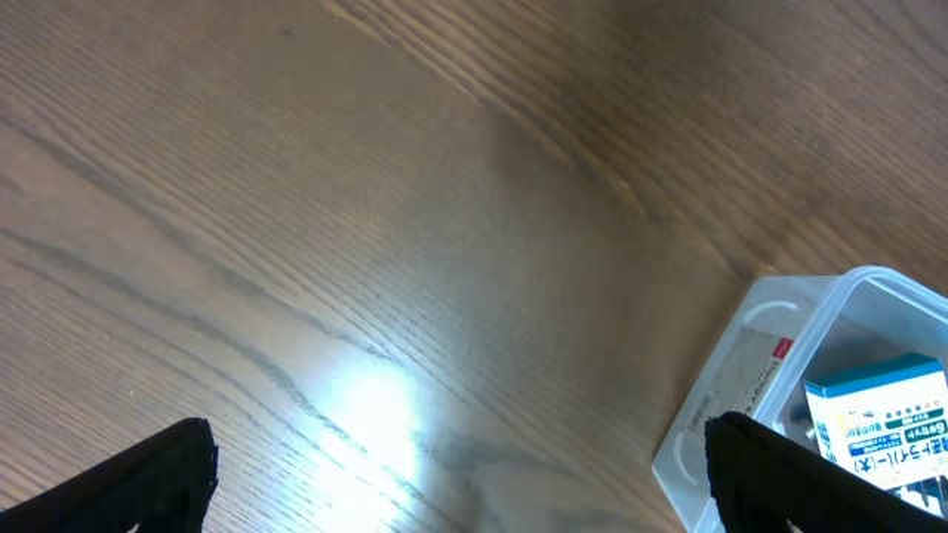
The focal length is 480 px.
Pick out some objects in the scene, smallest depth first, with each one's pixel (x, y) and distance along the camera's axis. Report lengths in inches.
1. clear plastic bin: [830, 324], 9.6 in
2. blue and white box: [885, 424], 12.0 in

